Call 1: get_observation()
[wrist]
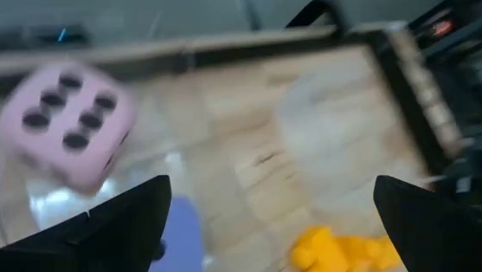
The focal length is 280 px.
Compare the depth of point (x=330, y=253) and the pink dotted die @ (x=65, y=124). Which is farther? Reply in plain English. Point (x=330, y=253) is deeper.
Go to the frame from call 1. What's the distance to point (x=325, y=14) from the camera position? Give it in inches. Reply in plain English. It's about 21.1in away.
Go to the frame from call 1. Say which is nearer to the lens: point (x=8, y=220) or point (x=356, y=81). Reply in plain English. Pretty sure it's point (x=8, y=220).
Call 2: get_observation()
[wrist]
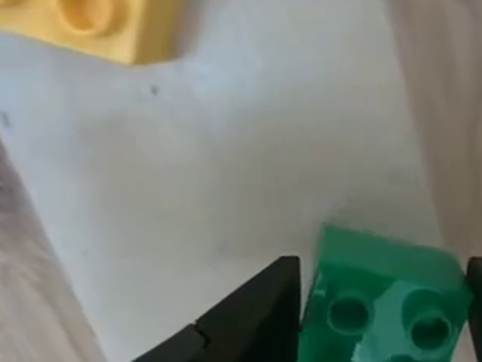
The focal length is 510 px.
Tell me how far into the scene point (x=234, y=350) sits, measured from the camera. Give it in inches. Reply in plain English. Estimated at 2.6in.
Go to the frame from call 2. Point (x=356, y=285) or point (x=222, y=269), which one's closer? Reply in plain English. Point (x=356, y=285) is closest.
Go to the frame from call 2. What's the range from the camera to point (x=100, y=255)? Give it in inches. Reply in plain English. About 5.0in from the camera.
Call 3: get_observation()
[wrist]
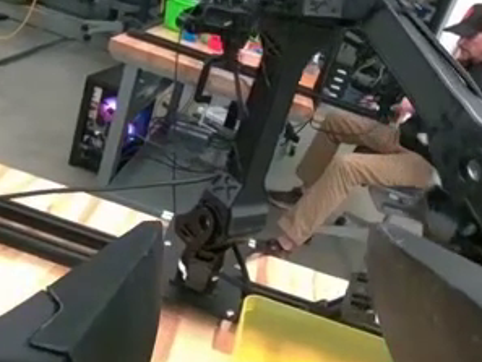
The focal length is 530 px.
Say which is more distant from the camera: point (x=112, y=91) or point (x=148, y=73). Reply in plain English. Point (x=112, y=91) is the more distant one.
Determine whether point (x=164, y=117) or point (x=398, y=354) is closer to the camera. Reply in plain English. Point (x=398, y=354), I think.
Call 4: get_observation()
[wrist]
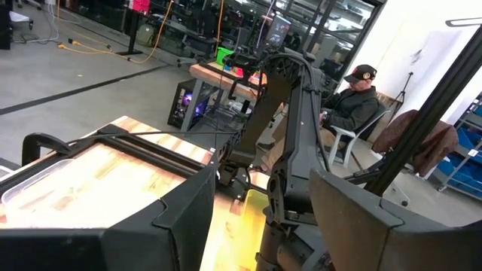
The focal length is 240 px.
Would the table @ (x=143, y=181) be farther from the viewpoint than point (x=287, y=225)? yes
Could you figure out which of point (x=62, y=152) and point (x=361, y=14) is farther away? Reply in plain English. Point (x=361, y=14) is deeper.
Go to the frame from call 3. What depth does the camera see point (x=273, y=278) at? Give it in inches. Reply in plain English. Depth: 31.9in.
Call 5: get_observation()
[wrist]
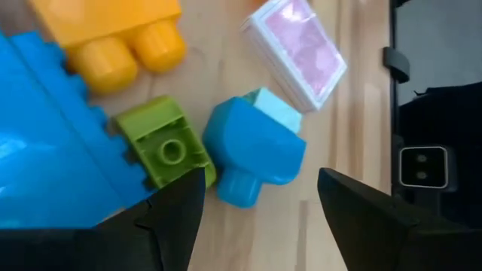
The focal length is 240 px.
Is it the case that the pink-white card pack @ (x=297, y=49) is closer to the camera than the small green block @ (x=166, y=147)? no
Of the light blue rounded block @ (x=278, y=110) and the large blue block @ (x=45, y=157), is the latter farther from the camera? no
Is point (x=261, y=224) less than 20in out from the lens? yes
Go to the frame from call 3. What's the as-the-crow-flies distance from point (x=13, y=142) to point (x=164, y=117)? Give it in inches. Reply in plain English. roughly 33.3in
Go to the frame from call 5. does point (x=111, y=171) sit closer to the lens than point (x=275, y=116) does yes
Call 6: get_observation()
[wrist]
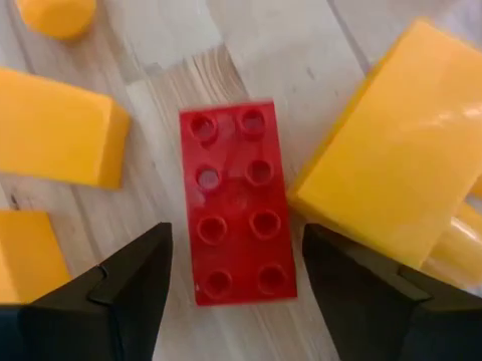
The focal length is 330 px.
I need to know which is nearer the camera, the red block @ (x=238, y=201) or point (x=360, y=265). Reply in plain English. Point (x=360, y=265) is nearer the lens.
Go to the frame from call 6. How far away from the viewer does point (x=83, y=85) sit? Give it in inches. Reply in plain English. Roughly 4.9in.
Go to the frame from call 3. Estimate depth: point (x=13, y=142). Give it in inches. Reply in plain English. It's roughly 106.9in from the lens.
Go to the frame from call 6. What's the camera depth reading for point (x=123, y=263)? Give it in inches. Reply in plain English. I'd estimate 2.9in.
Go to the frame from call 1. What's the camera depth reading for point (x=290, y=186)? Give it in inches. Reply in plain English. I'd estimate 15.3in.
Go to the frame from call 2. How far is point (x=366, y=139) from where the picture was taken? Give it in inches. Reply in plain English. 4.2in.
